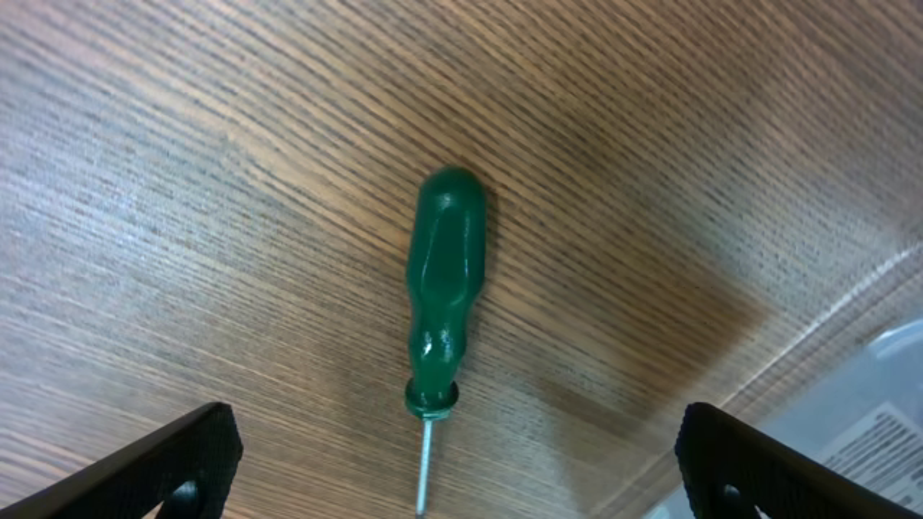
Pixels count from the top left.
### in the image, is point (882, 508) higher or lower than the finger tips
lower

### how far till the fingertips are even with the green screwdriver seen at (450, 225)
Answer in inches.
1.1 inches

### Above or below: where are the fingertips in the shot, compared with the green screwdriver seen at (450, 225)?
below

